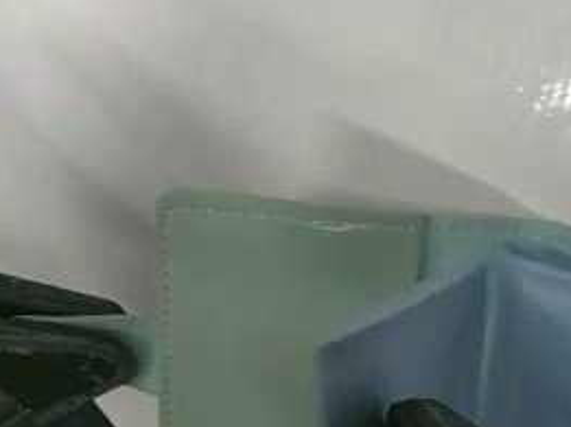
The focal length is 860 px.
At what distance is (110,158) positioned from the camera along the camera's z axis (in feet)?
0.945

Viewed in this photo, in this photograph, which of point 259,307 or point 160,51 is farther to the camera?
point 160,51

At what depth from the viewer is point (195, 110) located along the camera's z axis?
25.0cm

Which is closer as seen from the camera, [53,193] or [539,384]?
[539,384]

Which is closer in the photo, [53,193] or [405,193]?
[405,193]

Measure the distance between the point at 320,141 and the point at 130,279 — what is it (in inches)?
4.19

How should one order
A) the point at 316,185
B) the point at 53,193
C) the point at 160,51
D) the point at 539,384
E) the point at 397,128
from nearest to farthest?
1. the point at 539,384
2. the point at 397,128
3. the point at 316,185
4. the point at 160,51
5. the point at 53,193

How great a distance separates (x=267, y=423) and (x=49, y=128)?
0.555ft

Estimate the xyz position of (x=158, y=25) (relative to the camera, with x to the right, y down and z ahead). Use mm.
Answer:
(-38, -55, 257)

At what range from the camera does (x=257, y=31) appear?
0.742 ft

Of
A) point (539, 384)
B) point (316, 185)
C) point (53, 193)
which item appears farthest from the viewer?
point (53, 193)

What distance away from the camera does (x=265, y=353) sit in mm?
190

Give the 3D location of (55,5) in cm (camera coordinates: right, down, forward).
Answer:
(-8.0, -7.1, 29.9)

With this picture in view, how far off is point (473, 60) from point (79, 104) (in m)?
0.161

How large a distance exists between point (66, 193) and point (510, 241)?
18.9cm

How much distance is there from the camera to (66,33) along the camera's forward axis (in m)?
0.297

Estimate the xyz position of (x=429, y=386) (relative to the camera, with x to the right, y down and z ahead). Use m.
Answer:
(0.026, 0.032, 0.158)

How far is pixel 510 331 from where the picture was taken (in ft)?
0.574

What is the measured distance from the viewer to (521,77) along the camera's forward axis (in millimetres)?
173

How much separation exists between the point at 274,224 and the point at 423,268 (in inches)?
1.27

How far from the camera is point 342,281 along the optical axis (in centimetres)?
18.2

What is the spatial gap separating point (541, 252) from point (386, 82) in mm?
53

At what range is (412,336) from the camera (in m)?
0.150
